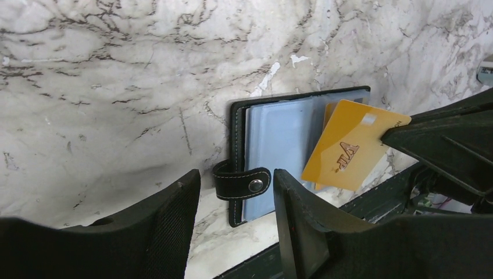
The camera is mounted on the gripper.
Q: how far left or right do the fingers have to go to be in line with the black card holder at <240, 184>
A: right by 0.2 cm
